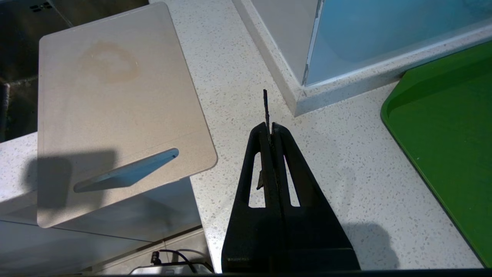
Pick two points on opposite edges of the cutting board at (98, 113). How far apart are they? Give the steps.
True size ~ 24.7 cm
Edge pixels: (37, 134), (192, 82)
Size in the image = sqrt((192 - 37)**2 + (134 - 82)**2) = 163 px
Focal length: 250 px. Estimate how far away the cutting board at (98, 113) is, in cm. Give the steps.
Depth = focal length * true size / size in the image = 250 * 24.7 / 163 = 37.9 cm
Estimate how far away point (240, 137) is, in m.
0.367
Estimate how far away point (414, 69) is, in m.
0.374
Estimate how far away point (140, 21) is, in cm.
48.4
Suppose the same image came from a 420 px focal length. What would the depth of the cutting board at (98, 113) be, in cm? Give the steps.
Depth = focal length * true size / size in the image = 420 * 24.7 / 163 = 63.6 cm
